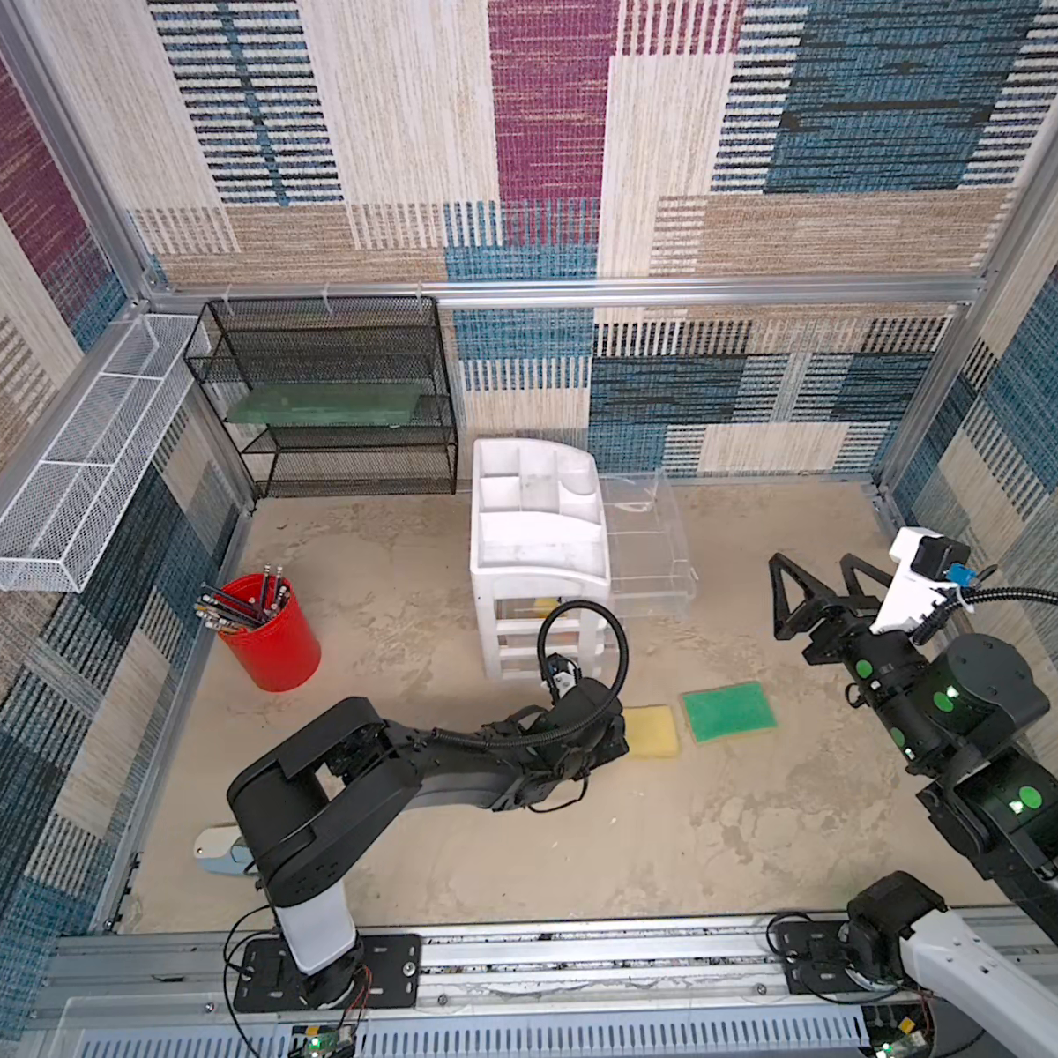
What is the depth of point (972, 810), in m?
0.486
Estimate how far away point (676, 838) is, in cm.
84.4
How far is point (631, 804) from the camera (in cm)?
86.9
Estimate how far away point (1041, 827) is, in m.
0.475
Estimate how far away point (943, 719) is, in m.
0.488
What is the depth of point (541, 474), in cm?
95.1
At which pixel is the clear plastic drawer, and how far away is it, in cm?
(651, 574), 93.4 cm
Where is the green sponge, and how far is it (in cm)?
(722, 711), 93.0 cm
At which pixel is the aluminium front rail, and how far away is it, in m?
(719, 983), 0.746 m
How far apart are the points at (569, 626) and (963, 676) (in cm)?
48.3
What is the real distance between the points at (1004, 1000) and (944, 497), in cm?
77.2
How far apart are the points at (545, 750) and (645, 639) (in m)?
0.357
